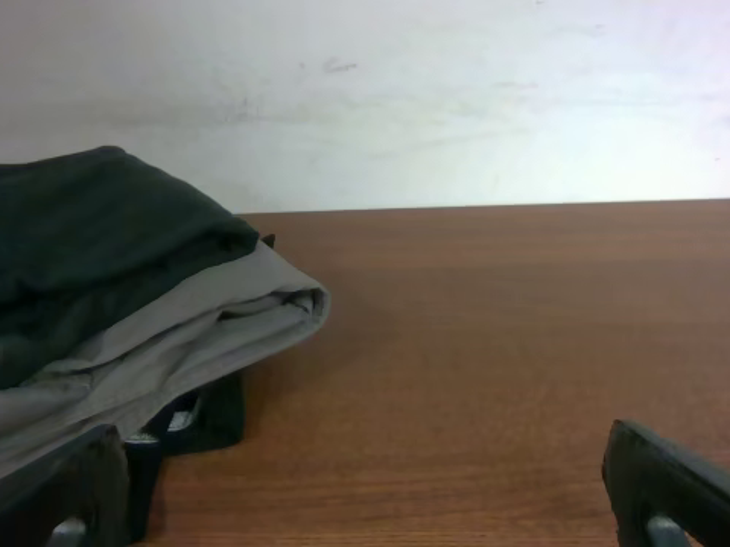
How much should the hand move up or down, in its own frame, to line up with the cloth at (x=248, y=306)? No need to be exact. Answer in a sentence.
The up/down offset of the cloth at (x=248, y=306) from the tool axis, in gripper coordinates, is 8 cm down.
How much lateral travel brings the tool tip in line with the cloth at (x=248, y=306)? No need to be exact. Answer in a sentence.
My estimate is 7 cm to the left.
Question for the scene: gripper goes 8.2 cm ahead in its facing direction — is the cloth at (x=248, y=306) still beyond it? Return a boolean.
true
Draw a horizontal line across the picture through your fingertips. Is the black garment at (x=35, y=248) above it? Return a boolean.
True.
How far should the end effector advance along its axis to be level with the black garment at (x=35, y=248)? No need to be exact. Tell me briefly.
19 cm forward.
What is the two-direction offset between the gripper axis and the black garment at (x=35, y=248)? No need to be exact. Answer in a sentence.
Go 19 cm to the left and 4 cm down.
